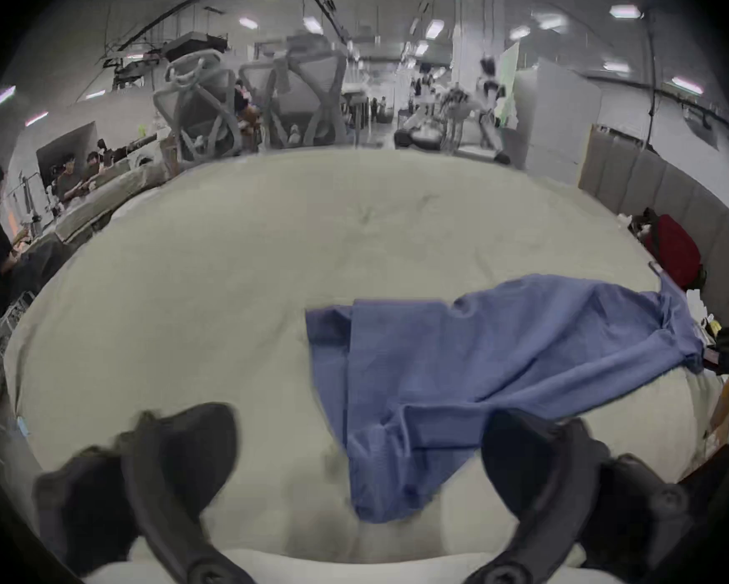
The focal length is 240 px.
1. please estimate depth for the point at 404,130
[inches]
The photo places the point at 404,130 at a depth of 121 in.
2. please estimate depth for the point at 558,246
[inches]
The photo places the point at 558,246 at a depth of 13 in.
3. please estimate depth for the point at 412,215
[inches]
The photo places the point at 412,215 at a depth of 14 in.
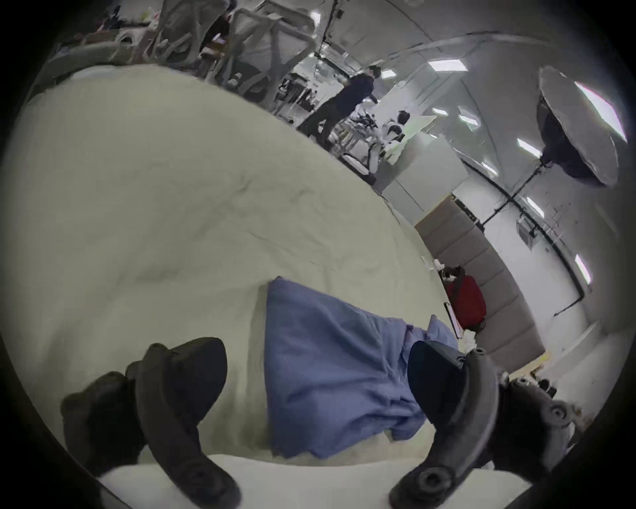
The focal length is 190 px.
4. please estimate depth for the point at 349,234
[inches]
The photo places the point at 349,234 at a depth of 15 in.
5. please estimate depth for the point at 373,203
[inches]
The photo places the point at 373,203 at a depth of 30 in.
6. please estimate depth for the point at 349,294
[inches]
The photo places the point at 349,294 at a depth of 10 in.
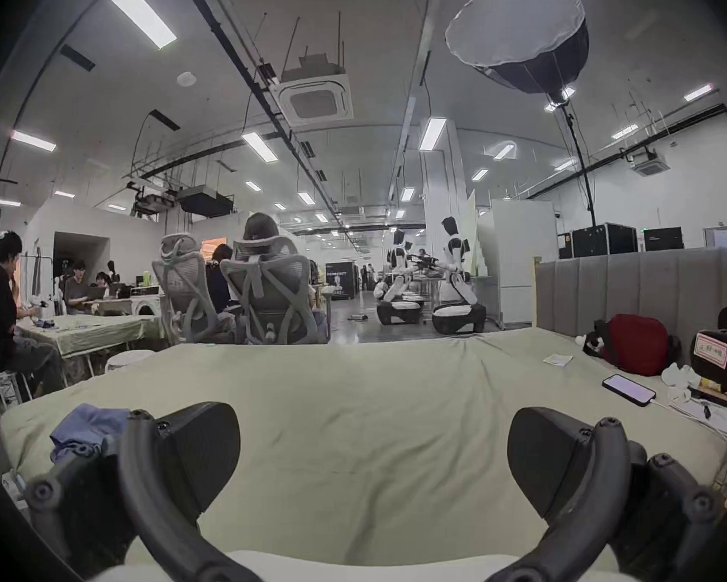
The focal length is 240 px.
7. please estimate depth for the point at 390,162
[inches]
The photo places the point at 390,162 at a depth of 267 in.
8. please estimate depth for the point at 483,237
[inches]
The photo places the point at 483,237 at a depth of 139 in.
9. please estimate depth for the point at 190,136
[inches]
The photo places the point at 190,136 at a depth of 166 in.
